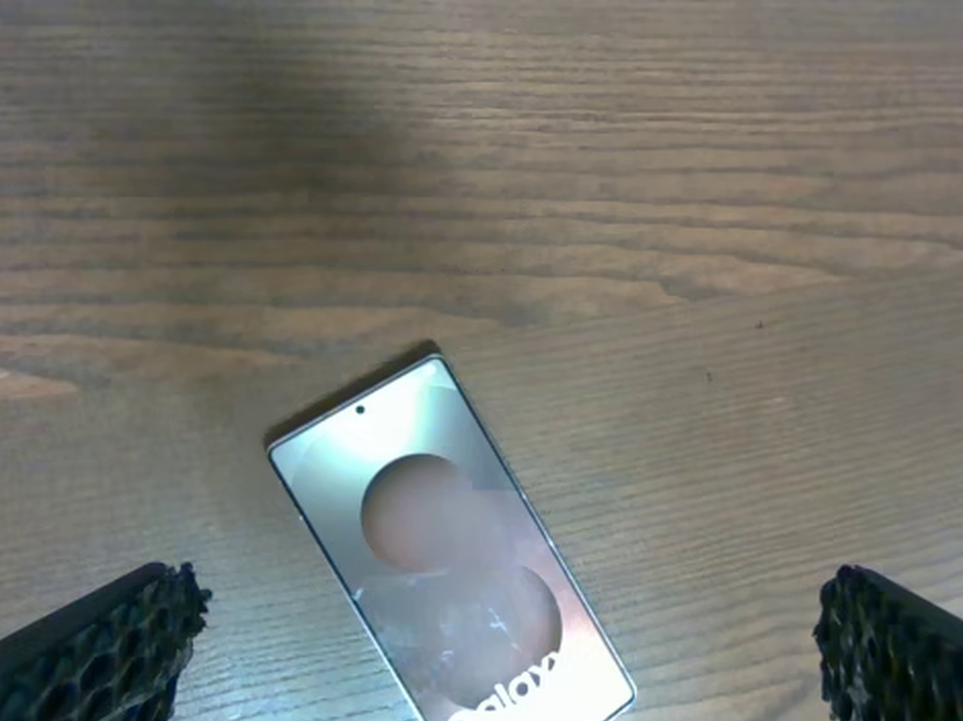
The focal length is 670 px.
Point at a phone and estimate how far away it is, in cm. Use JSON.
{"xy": [419, 516], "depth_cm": 25.6}
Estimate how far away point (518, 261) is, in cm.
29.0
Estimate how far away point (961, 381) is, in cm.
34.9
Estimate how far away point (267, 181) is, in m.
0.265
